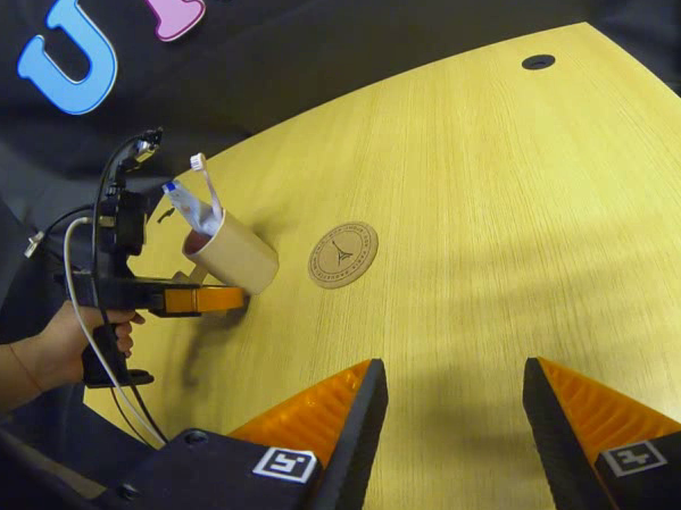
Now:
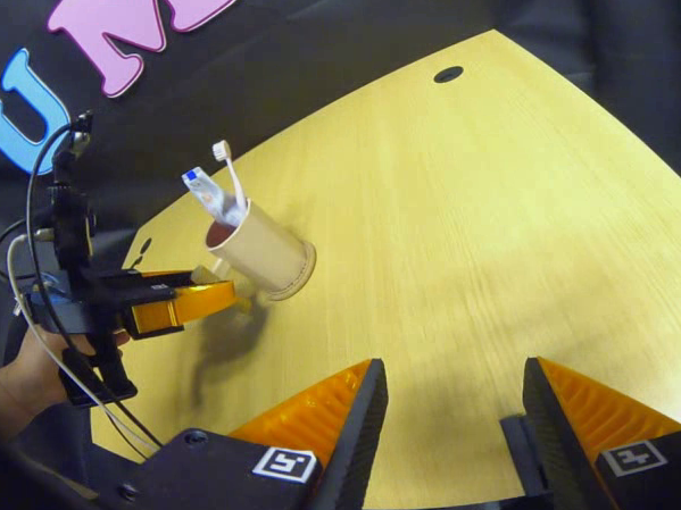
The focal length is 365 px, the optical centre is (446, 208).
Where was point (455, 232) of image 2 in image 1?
[544, 238]
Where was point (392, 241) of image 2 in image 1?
[469, 237]
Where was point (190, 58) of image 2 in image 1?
[258, 8]
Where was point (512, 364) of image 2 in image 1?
hidden
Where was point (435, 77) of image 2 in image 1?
[523, 63]
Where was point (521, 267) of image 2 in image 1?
[616, 290]
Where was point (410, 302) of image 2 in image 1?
[484, 312]
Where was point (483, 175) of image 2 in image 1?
[580, 178]
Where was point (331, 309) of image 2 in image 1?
[386, 305]
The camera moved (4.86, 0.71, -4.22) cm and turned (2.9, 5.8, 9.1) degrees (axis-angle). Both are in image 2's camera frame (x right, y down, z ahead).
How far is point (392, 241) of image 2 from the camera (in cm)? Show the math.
Same point in image 1: (469, 237)
Lens distortion: small
With the camera's turn undone = (469, 237) rotated by (-2.9, -5.8, -9.1) degrees = (438, 254)
Disparity in x = 438 - 392 = 46 px
Pixels from centre = 438 - 446 = -8 px
Depth = (focal length * move right - pixels from centre * move ahead) / disparity = (365 * 4.86 - (-8) * (-4.22)) / 46 = (1773.9 - 33.76) / 46 = 1740.14 / 46 = 37.8 cm
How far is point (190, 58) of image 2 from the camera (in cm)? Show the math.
Same point in image 1: (258, 8)
Lens distortion: too large to triangulate
Estimated depth: about 49.9 cm
